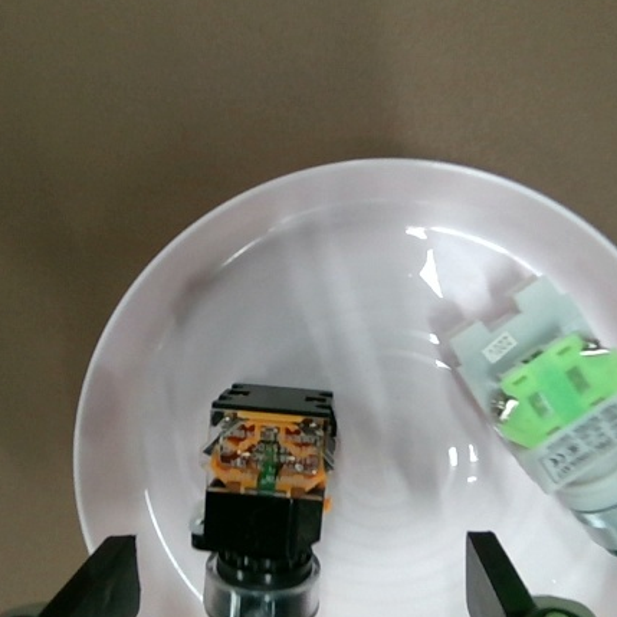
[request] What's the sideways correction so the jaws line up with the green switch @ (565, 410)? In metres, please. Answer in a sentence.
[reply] Centering the tool tip on the green switch @ (565, 410) calls for a sideways translation of 0.070 metres to the right.
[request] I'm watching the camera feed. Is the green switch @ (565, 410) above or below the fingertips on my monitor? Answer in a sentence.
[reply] In the shot, the green switch @ (565, 410) is above the fingertips.
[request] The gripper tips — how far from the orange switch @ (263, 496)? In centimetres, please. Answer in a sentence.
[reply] Right now, the orange switch @ (263, 496) is 2.4 centimetres from the gripper tips.
